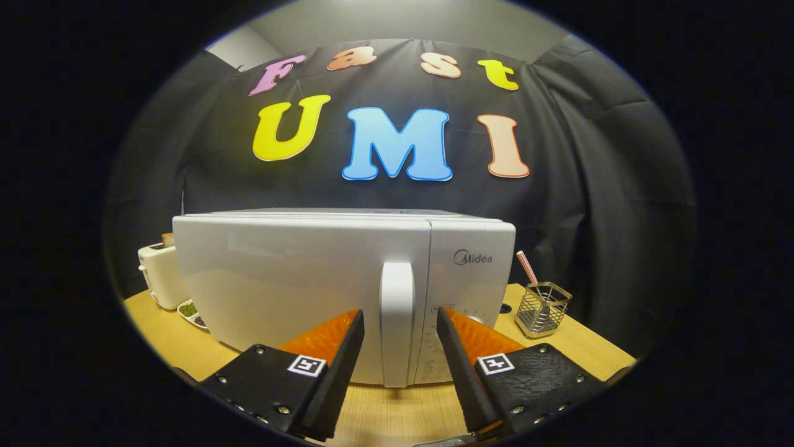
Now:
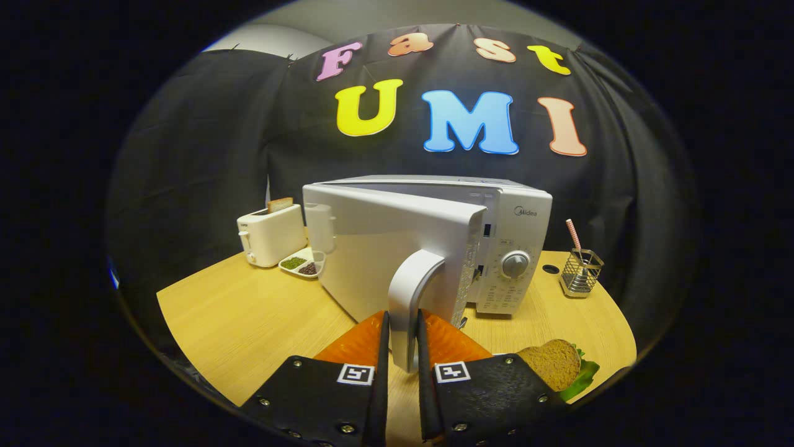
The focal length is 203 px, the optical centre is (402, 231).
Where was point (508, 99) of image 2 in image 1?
[445, 117]
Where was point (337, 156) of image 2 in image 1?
[249, 182]
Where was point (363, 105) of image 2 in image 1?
[283, 125]
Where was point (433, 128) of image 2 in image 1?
[355, 151]
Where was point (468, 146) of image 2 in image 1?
[393, 173]
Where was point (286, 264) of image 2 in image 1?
[184, 310]
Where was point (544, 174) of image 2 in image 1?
[481, 200]
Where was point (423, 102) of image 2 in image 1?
[348, 120]
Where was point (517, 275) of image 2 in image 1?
hidden
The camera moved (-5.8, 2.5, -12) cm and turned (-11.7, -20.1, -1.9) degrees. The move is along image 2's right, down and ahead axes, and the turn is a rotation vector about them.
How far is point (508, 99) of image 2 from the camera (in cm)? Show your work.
Match in image 1: (445, 117)
Lens distortion: too large to triangulate
Depth by eye ~ 50.7 cm
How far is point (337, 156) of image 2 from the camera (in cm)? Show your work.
Match in image 1: (249, 182)
Lens distortion: too large to triangulate
Depth by eye ~ 78.0 cm
